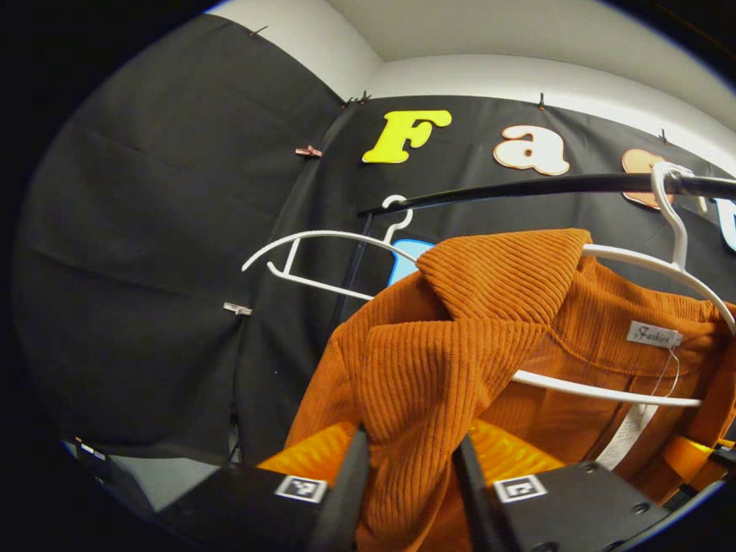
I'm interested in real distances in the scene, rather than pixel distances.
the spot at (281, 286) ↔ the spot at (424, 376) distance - 93.9 cm
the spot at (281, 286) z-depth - 97.3 cm
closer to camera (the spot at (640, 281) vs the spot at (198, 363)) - the spot at (640, 281)
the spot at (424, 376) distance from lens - 10.0 cm
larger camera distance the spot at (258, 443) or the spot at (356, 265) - the spot at (258, 443)
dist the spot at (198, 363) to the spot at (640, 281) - 139.4 cm
